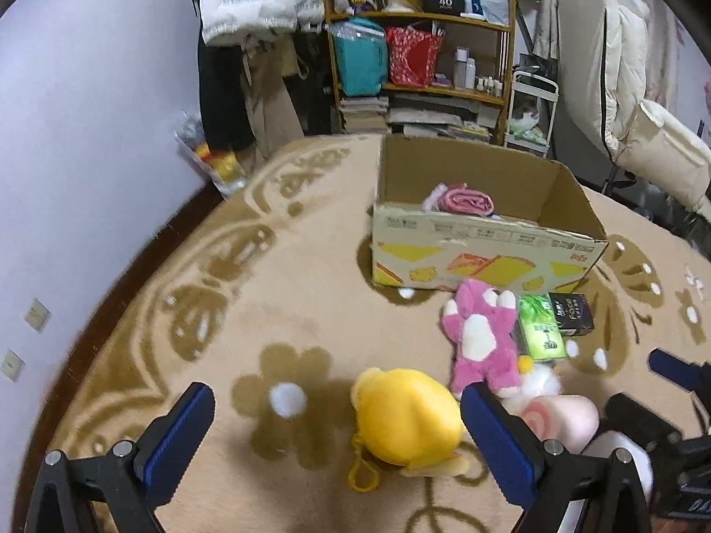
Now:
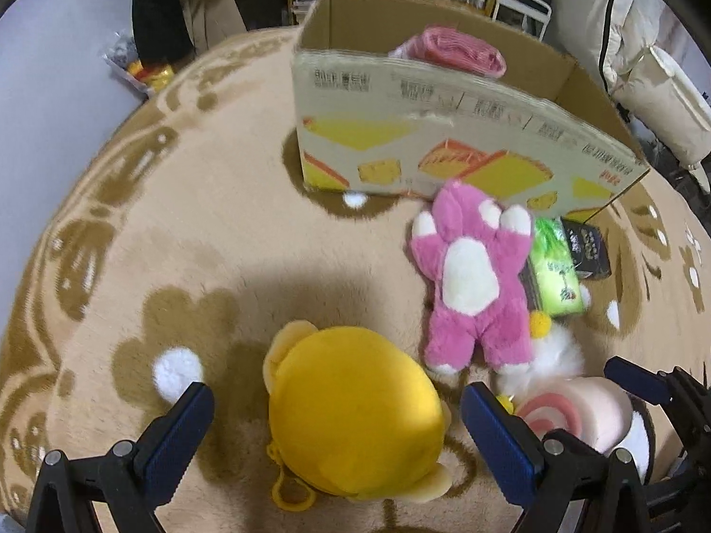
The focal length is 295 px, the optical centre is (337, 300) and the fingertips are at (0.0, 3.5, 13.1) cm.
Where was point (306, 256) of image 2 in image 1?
[375, 328]
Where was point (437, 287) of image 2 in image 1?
[459, 347]
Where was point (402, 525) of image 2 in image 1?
[437, 505]
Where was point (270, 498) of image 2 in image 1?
[346, 481]
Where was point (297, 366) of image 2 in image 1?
[374, 392]
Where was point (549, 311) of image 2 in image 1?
[535, 357]
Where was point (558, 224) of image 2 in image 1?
[546, 298]
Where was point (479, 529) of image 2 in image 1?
[496, 514]
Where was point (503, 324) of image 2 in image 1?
[498, 364]
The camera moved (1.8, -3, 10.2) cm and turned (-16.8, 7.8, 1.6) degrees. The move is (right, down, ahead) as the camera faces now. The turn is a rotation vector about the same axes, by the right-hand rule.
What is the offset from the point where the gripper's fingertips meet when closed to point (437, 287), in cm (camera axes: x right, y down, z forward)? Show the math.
Same point in image 1: (459, 347)
Lens distortion: too large to triangulate
Estimated depth ~ 16.3 cm
Right of the camera ~ 5.8 cm
Down from the camera ~ -0.7 cm
Offset = (right, down, depth) - fingertips = (5.8, -0.7, 16.3) - (0.0, 3.5, 13.1) = (5.8, -4.2, 3.2) cm
Between the fingers? no
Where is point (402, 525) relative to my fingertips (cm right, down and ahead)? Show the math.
Same point in image 1: (437, 505)
Lens distortion: large, but it has little effect on this depth
Without the rotation = (437, 505) rotated by (16.8, -7.8, -1.6) degrees = (387, 390)
Disparity in y = 390 - 525 = -135 px
Pixels from centre = 390 - 300 = 90 px
Depth = (focal length * move down - pixels from centre * move ahead) / disparity = (295 * (-3) - 90 * 10.2) / (-135) = (-885 - 918) / (-135) = -1803 / (-135) = 13.4 cm
Right of the camera ~ 3.8 cm
Down from the camera ~ 13.4 cm
Offset = (right, down, depth) - fingertips = (3.8, 13.4, 13.4) - (0.0, 3.5, 13.1) = (3.8, 9.9, 0.3) cm
Between the fingers? no
